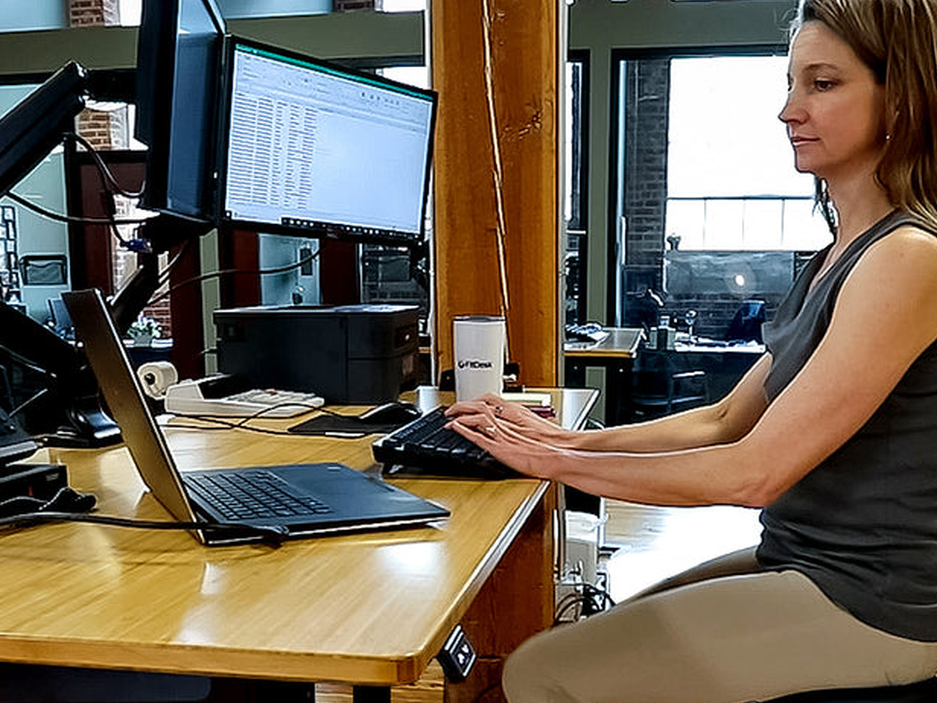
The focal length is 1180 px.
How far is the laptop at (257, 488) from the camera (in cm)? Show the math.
Edges: (73, 293), (443, 522)
Physical size ≈ 45.0 cm
Apparent size = √((443 − 73)² + (522 − 293)²) = 435 px
Distance from the camera = focal length × physical size / apparent size = 1180 × 45.0 / 435 = 122.1 cm
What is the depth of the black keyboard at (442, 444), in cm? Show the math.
Edges: (375, 461), (509, 467)
Physical size ≈ 17.5 cm
Apparent size = √((509 − 375)² + (467 − 461)²) = 134 px
Distance from the camera = focal length × physical size / apparent size = 1180 × 17.5 / 134 = 154.1 cm
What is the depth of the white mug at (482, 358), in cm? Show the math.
Edges: (475, 315), (478, 400)
Physical size ≈ 14.4 cm
Apparent size = √((478 − 475)² + (400 − 315)²) = 85 px
Distance from the camera = focal length × physical size / apparent size = 1180 × 14.4 / 85 = 199.9 cm
